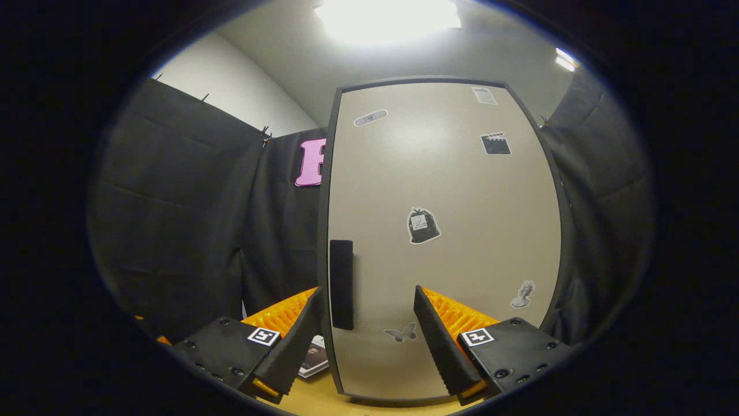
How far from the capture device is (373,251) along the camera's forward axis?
0.217 meters

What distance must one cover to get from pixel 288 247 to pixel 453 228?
2.720 ft

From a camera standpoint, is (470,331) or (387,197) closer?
(470,331)

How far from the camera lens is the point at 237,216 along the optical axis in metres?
0.905

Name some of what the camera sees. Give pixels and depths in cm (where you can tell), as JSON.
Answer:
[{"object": "butterfly sticker", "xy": [405, 334]}, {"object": "book", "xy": [314, 358]}, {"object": "beige cabinet door", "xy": [445, 230], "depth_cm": 20.2}, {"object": "table", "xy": [312, 398]}]

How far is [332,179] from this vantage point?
0.250 metres

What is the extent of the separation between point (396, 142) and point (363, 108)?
0.105 metres

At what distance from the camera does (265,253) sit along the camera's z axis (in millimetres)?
846

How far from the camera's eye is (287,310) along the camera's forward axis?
101mm

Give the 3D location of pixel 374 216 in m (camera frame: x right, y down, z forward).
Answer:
(0.004, 0.006, 0.226)

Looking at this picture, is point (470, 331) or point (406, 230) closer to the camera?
point (470, 331)

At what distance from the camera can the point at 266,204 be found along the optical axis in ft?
3.047

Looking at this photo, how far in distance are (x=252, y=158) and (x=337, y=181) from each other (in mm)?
1132

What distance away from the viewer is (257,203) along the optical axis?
3.036 ft

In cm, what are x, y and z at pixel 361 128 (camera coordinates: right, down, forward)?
(-1.5, -14.5, 26.0)

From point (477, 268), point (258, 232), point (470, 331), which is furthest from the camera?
point (258, 232)

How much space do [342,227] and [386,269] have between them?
8.1 centimetres

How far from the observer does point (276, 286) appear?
0.802 metres
